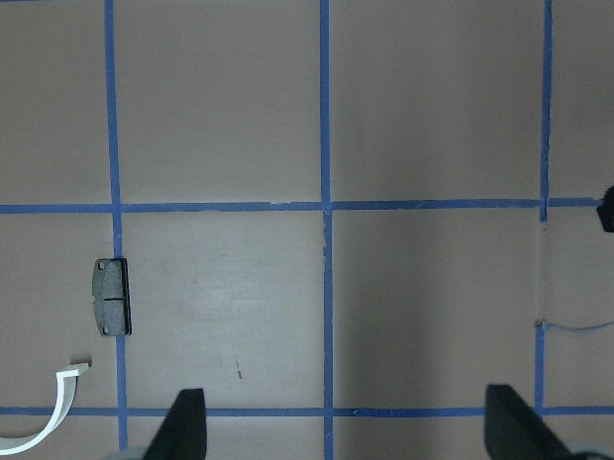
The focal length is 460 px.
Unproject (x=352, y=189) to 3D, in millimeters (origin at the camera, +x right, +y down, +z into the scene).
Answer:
(51, -46, 518)

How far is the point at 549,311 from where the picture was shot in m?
0.521

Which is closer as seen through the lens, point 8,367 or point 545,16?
point 545,16

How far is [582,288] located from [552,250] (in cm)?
5.6

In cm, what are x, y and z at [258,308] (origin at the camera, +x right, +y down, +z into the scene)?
(-5.5, 9.0, 52.7)

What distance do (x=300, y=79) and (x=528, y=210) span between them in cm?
29.4

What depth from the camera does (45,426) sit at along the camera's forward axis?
541 mm

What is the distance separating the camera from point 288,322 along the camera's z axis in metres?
0.528

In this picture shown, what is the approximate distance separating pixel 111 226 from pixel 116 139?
98mm

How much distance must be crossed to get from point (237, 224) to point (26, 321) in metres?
0.272

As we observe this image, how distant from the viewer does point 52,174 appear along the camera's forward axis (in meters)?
0.524

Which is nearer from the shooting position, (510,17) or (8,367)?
(510,17)

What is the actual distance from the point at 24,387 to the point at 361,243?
43.0 centimetres

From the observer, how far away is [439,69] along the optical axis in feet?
1.668

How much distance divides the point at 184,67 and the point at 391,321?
0.369 metres

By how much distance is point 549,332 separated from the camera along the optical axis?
52.3 cm

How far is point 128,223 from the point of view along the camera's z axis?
525 millimetres

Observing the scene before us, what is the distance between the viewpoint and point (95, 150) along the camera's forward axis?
20.51 inches

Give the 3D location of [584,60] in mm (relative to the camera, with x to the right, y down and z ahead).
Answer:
(306, -187, 505)

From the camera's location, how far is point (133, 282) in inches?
20.80
